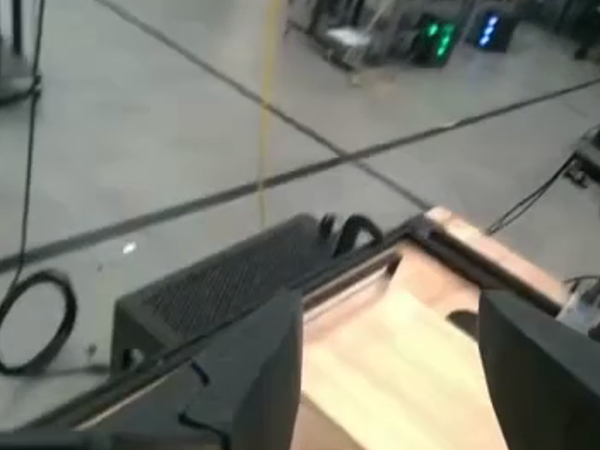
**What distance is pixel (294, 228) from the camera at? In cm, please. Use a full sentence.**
Relative to the camera, pixel (294, 228) sits at a depth of 138.9 centimetres.

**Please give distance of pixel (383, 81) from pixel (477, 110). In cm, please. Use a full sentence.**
The distance of pixel (383, 81) from pixel (477, 110) is about 84.5 centimetres.

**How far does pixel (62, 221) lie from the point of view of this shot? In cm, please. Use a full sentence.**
In camera coordinates, pixel (62, 221) has a depth of 210.5 centimetres.

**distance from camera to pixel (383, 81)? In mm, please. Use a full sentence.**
In this image, the depth of pixel (383, 81) is roughly 4509 millimetres.

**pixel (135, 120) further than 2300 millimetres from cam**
Yep.

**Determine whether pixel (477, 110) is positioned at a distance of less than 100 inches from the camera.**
Nope.

